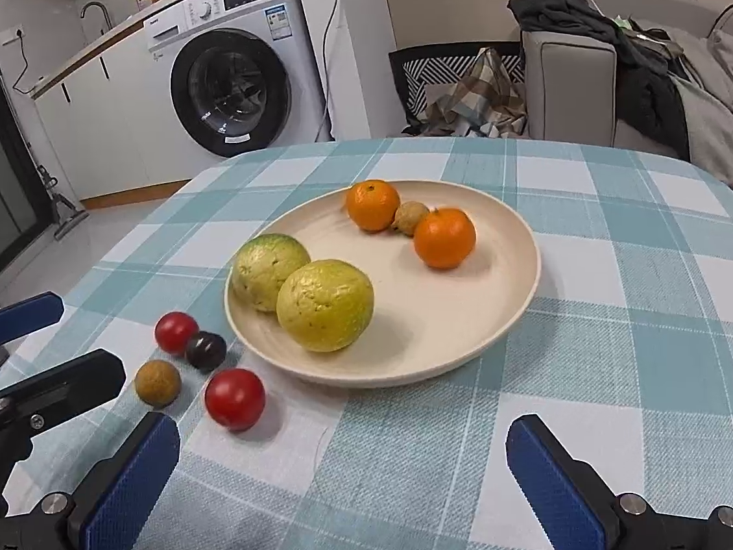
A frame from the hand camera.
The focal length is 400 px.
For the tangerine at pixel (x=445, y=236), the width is 40 millimetres.
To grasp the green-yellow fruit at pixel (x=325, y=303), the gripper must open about 48 millimetres.
